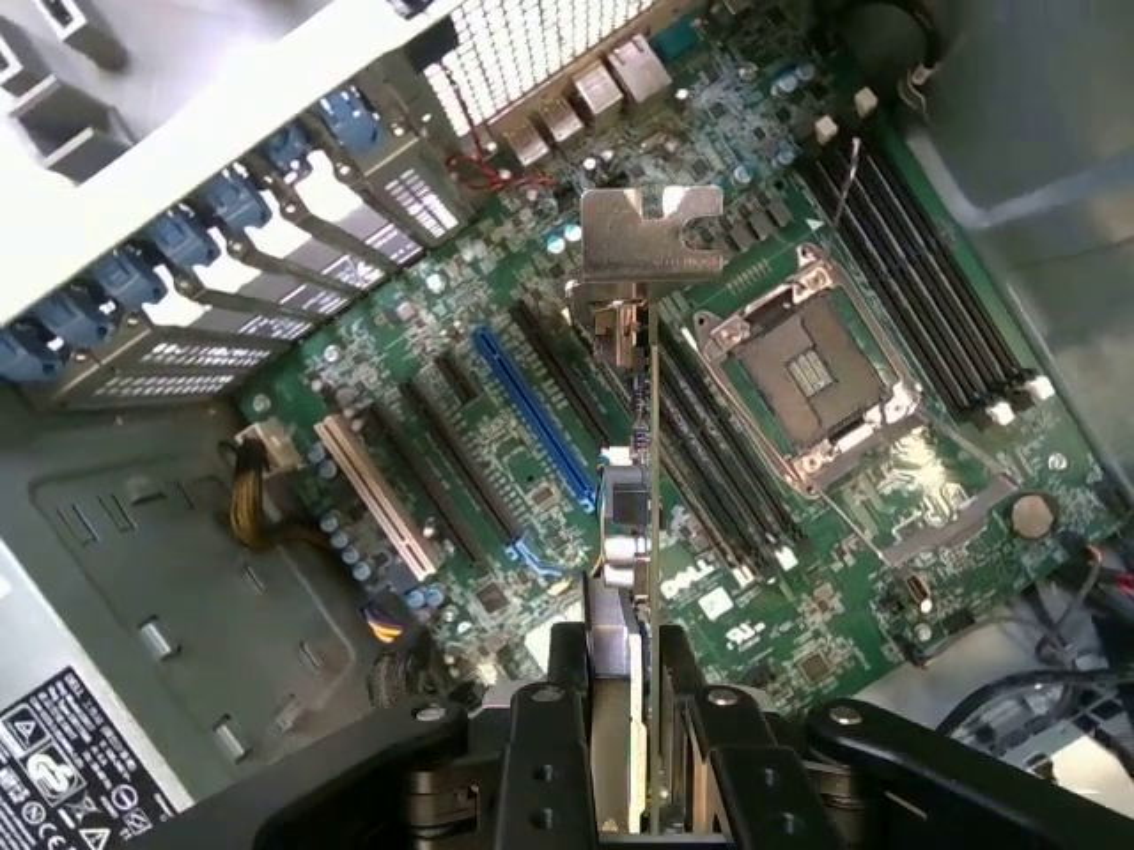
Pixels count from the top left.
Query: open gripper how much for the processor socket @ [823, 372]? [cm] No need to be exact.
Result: 8 centimetres.
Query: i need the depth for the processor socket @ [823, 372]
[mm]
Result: 318 millimetres.
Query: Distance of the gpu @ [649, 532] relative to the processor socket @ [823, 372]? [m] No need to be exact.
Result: 0.21 metres.
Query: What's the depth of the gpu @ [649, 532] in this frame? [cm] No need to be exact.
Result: 14 centimetres.
